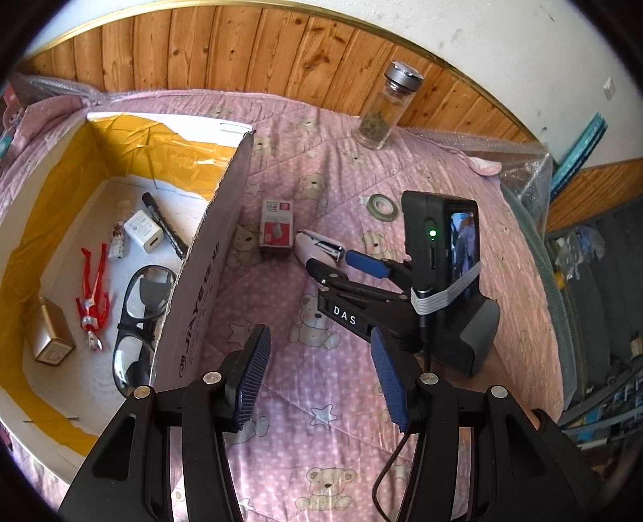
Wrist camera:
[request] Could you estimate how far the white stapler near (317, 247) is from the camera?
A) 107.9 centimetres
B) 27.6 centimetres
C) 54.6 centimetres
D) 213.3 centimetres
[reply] B
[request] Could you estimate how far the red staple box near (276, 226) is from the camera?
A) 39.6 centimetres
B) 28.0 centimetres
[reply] B
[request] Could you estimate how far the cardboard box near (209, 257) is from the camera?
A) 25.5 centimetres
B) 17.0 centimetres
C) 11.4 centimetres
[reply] B
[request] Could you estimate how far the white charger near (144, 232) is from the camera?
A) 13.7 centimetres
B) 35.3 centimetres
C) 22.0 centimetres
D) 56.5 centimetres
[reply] C
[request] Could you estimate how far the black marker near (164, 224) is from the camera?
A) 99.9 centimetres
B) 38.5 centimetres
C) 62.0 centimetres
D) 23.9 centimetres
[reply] D
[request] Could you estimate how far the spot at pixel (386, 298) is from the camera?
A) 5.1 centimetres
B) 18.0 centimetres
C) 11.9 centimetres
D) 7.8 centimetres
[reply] B
